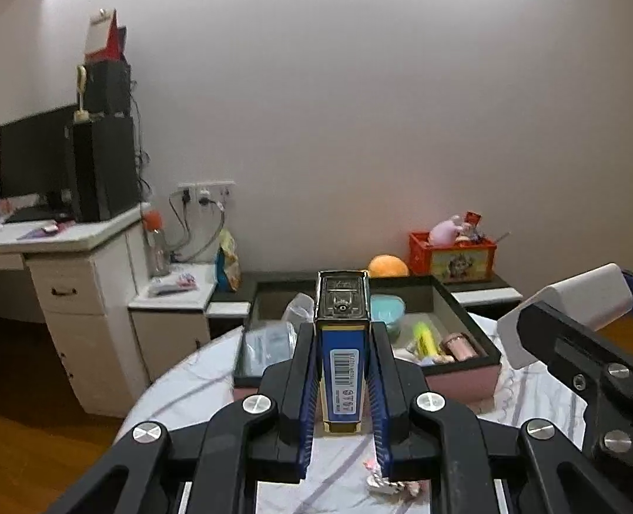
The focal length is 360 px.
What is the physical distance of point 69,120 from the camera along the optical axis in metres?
1.122

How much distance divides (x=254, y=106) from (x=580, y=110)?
1560mm

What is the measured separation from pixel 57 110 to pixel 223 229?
0.890m

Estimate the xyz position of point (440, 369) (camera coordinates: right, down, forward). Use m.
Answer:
(0.120, 0.112, 0.329)

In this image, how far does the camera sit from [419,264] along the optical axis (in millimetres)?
1378

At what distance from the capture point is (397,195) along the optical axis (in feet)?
4.766

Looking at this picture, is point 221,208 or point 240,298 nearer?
point 240,298

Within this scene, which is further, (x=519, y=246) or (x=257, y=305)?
(x=519, y=246)

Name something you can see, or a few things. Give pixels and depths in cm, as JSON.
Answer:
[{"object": "black storage box", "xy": [473, 365], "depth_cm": 33.1}, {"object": "upright blue-and-gold tin", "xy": [342, 359], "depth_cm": 10.0}]

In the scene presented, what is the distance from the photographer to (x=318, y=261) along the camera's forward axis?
152.8 centimetres

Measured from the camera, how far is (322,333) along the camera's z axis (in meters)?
0.097

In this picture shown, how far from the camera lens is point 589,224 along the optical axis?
5.031 feet

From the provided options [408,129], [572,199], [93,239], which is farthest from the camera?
[572,199]

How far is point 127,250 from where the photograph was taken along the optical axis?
1.176 metres

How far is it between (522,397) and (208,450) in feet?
1.263

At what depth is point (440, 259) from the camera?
4.341 feet

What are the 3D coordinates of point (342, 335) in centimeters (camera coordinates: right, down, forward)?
(0.7, 2.1, 9.7)

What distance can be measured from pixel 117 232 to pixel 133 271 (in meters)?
0.169
